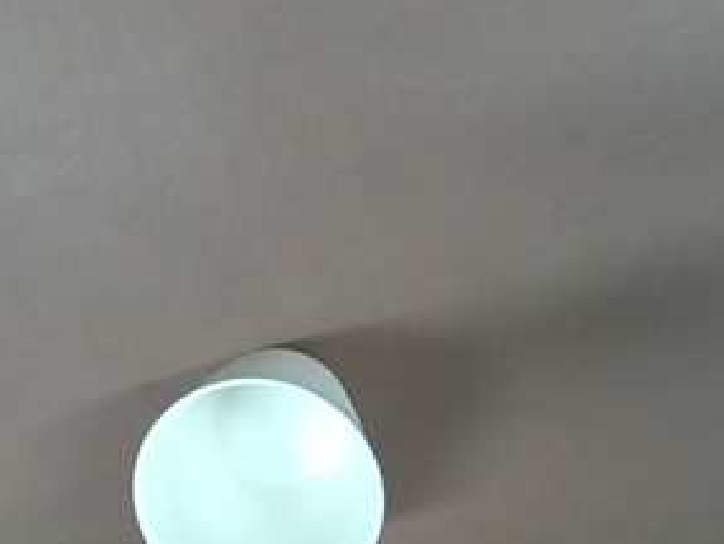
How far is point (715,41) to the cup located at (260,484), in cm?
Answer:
About 23.2 centimetres.
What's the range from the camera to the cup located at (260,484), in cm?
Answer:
It's about 38.5 centimetres away.
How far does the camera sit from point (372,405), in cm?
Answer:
I'd say 38.5 centimetres.
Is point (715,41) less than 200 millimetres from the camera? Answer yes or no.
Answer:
no
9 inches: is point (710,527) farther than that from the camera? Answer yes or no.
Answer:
yes
